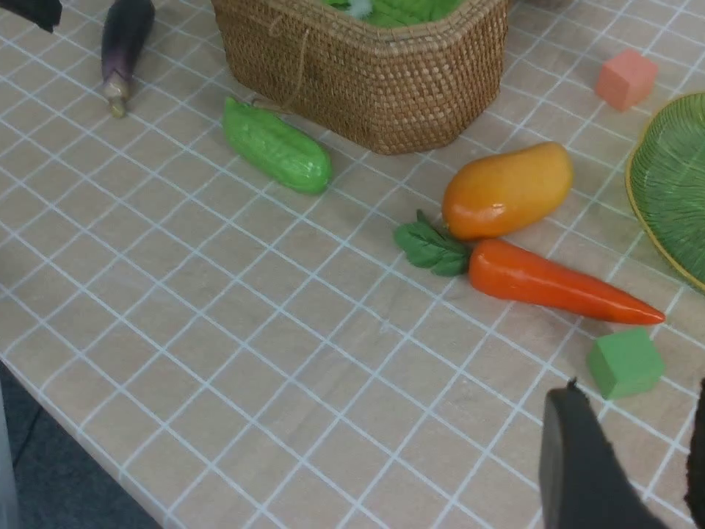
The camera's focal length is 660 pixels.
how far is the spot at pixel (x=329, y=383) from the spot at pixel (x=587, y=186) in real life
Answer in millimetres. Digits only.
283

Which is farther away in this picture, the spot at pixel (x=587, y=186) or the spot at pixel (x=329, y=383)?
spot at pixel (x=587, y=186)

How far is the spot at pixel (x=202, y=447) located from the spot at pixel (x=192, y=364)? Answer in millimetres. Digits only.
68

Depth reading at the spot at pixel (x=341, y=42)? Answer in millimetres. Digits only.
525

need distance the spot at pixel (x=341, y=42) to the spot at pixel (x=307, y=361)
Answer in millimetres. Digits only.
248

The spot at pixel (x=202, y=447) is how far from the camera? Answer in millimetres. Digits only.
473

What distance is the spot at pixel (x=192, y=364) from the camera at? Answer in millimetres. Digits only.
513

